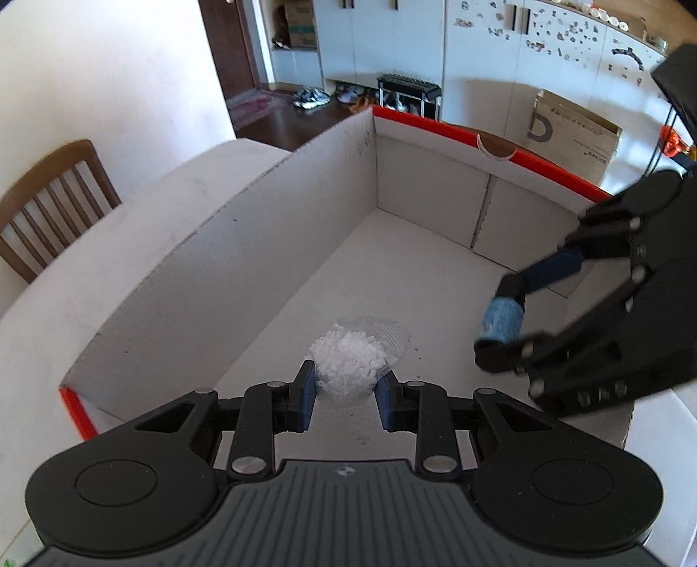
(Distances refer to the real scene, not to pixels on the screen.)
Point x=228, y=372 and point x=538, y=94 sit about 168.7 centimetres from each other.
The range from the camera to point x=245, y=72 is 234.7 centimetres.
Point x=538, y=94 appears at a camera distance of 115.0 centimetres.
